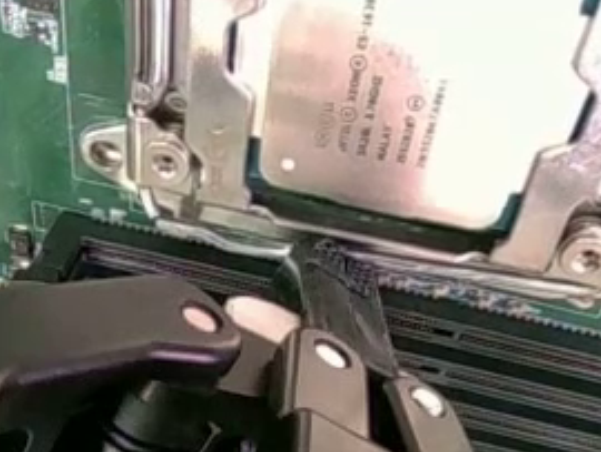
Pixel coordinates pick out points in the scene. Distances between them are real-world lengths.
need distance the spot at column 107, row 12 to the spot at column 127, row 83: 1.1 cm
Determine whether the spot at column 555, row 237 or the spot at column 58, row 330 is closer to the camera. the spot at column 58, row 330
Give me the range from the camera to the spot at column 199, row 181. 14.8 cm
